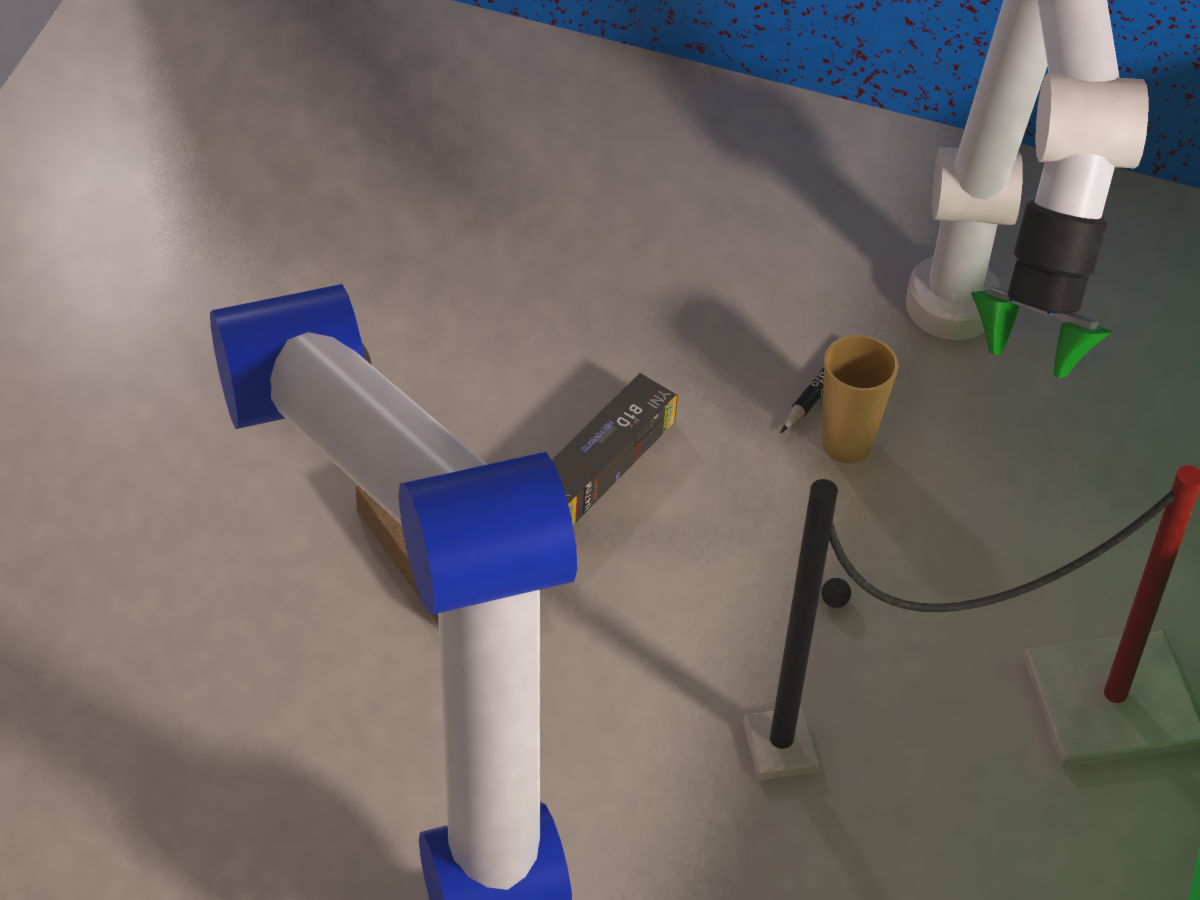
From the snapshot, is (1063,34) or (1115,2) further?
(1115,2)

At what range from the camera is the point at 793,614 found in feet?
6.735

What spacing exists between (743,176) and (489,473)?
3.397 ft

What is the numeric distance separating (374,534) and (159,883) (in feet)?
1.273

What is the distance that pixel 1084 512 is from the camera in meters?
2.386

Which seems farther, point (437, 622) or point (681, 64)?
point (681, 64)

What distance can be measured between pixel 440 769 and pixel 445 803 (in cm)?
3.3

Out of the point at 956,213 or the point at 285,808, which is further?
the point at 956,213

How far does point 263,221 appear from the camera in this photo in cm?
257.7

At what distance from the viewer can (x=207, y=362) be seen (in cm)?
245.8

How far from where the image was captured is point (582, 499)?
2339 mm

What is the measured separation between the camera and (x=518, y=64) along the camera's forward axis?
8.974ft

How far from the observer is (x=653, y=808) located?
2.169m

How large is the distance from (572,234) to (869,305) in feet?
0.985

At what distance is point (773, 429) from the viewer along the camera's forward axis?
7.985ft

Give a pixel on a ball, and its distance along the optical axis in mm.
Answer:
[836,592], 2288 mm

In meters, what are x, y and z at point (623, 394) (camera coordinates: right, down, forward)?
(0.022, -0.051, 2.402)

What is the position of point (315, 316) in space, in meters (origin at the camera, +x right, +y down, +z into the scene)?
(-0.200, -0.094, 1.847)
